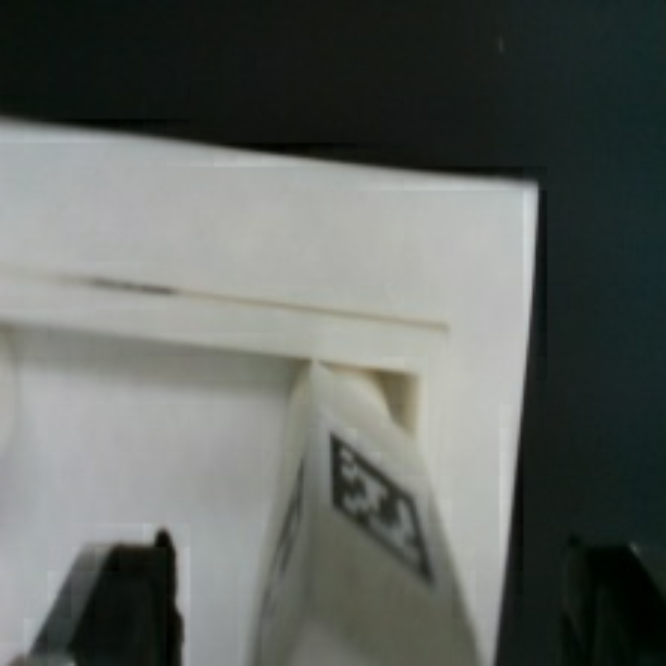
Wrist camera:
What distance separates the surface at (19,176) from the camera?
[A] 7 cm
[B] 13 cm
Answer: B
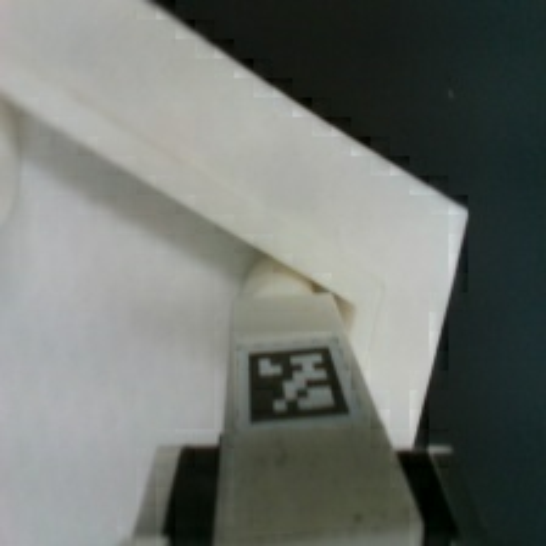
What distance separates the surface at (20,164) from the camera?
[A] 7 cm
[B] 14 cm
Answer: B
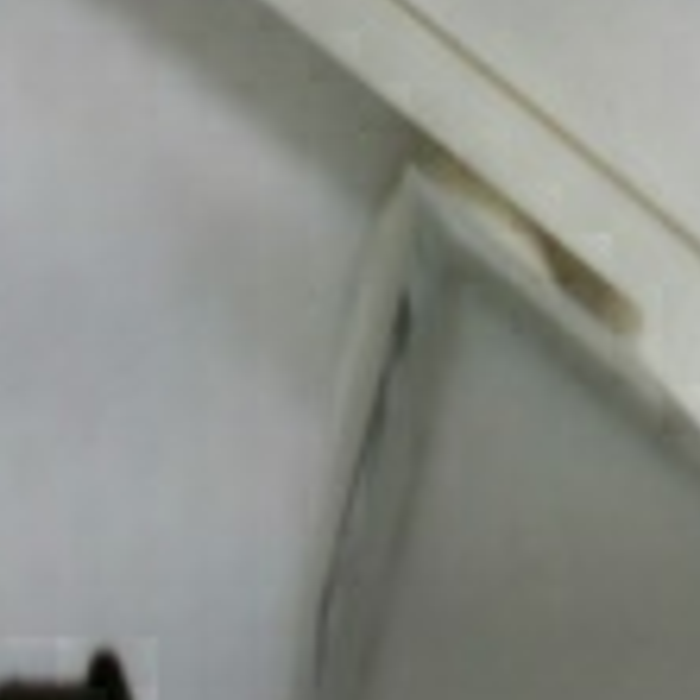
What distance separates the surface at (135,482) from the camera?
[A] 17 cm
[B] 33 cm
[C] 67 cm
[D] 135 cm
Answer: A
